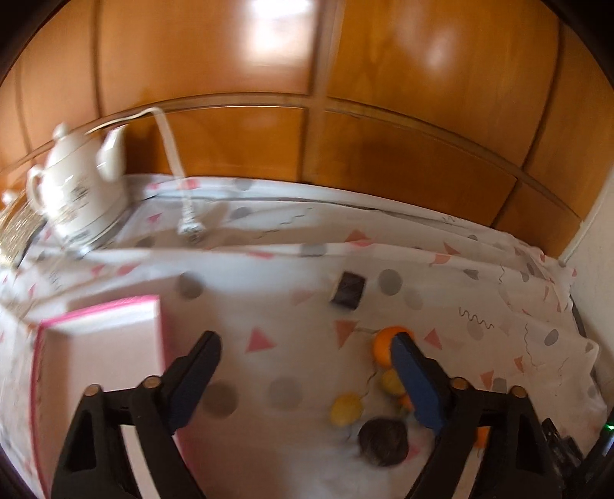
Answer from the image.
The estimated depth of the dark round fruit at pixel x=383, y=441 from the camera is 13.0 centimeters.
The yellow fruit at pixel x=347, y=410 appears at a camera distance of 15.3 centimeters.
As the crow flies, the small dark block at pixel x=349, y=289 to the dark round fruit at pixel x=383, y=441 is 13.7 centimeters.
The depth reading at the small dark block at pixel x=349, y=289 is 21.5 centimeters.
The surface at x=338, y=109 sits 25.5 centimeters from the camera.
